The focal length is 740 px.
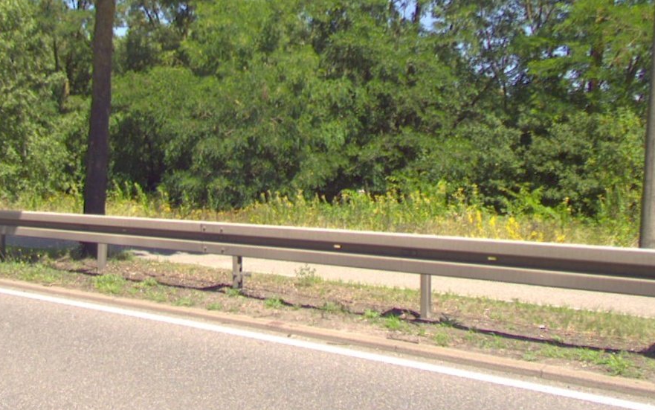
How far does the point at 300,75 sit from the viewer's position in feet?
60.7

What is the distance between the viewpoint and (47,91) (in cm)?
2730

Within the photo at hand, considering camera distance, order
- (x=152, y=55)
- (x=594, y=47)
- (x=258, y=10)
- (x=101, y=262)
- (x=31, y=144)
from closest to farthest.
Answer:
(x=101, y=262)
(x=594, y=47)
(x=258, y=10)
(x=31, y=144)
(x=152, y=55)

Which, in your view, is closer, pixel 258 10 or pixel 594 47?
pixel 594 47

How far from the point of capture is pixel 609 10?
706 inches

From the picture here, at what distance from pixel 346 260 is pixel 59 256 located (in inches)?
199

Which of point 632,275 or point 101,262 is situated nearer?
point 632,275

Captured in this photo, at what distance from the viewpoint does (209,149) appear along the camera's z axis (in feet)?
57.6

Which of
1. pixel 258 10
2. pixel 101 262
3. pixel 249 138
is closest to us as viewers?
pixel 101 262

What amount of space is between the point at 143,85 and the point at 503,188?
11.8m

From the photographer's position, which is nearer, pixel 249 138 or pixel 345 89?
pixel 249 138

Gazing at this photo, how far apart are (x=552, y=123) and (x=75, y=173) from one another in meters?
17.2

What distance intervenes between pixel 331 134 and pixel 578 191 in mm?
6006

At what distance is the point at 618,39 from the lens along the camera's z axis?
17128 millimetres

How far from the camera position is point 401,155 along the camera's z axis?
19313 mm

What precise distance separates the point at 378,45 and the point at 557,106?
15.3 feet

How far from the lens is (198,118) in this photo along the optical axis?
19.0 m

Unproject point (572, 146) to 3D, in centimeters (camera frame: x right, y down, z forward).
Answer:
(521, -128, 1732)

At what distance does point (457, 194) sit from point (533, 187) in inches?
87.2

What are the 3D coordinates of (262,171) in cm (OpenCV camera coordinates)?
(-175, -86, 1968)

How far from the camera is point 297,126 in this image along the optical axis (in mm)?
18496

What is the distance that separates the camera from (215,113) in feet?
61.1

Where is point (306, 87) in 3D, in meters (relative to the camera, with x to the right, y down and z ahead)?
(-0.55, -2.91, 18.91)
